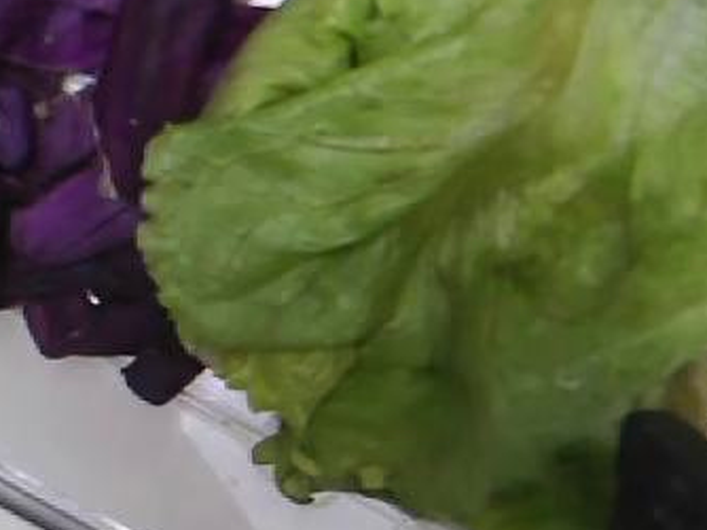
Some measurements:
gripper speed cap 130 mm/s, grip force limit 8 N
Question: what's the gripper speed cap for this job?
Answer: The gripper speed cap is 130 mm/s.

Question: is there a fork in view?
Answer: No, no fork visible.

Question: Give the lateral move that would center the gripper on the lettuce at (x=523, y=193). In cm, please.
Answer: right 4cm

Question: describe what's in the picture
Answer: A large green lettuce leaf fills most of the view, with chopped purple cabbage at the upper left and a pale surface below.

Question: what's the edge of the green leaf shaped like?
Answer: It's wavy and uneven, with small ruffles and notches.

